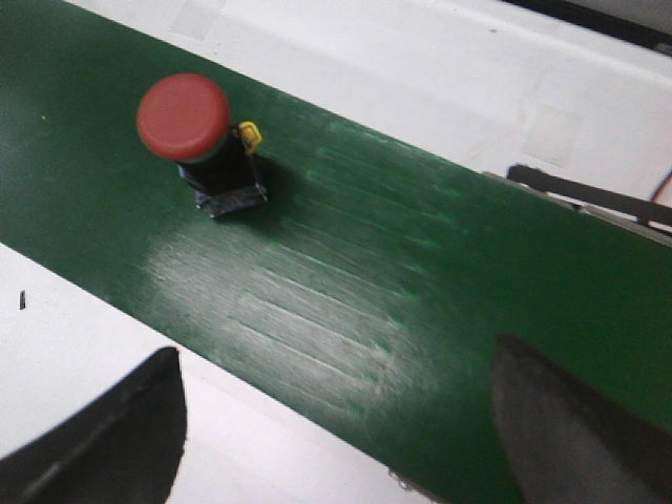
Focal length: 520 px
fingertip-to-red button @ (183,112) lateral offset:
0.060 m left
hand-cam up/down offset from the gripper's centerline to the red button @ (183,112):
0.047 m up
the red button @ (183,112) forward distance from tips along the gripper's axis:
0.103 m
